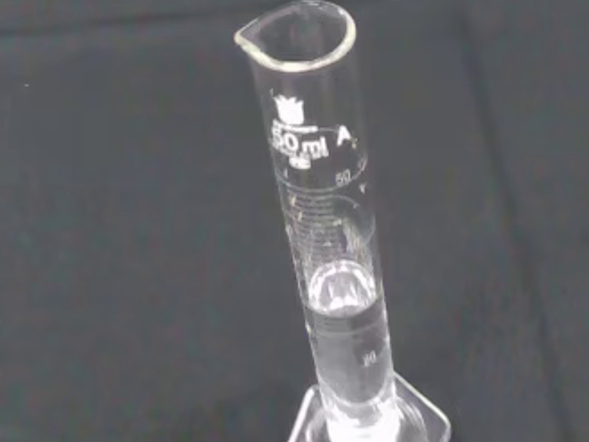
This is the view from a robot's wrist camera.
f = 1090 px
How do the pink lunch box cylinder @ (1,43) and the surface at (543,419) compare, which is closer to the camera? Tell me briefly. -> I can't see the pink lunch box cylinder here.
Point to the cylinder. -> (331,281)
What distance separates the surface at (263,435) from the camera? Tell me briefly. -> Estimated at 16.8 in.
